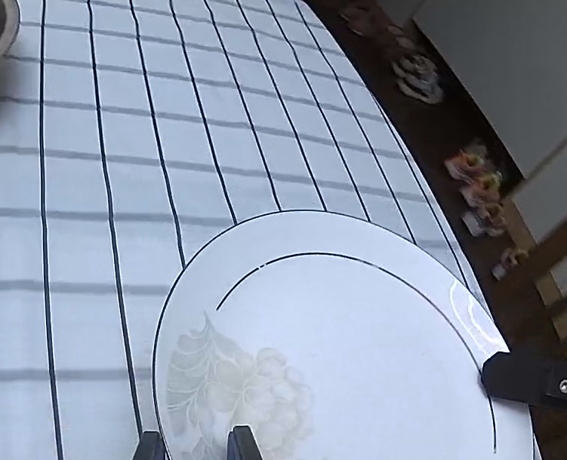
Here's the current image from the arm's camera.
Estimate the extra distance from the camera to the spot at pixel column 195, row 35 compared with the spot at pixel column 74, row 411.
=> Roughly 0.233 m.
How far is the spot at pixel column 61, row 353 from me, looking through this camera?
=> Roughly 0.242 m.
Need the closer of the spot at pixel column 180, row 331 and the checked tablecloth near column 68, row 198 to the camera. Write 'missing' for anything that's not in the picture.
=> The spot at pixel column 180, row 331.
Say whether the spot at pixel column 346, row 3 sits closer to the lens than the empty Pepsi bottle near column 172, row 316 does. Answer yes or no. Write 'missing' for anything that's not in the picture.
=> missing
